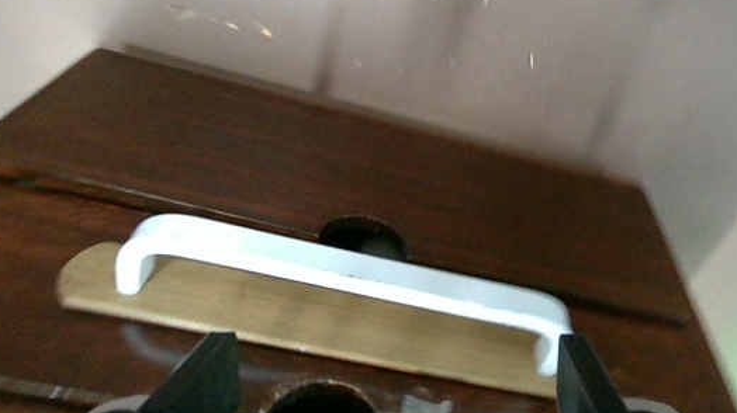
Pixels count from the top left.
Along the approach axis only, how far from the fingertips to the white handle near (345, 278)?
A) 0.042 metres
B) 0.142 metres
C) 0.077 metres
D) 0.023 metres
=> D) 0.023 metres
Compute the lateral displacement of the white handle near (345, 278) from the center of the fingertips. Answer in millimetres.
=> 20 millimetres to the left.
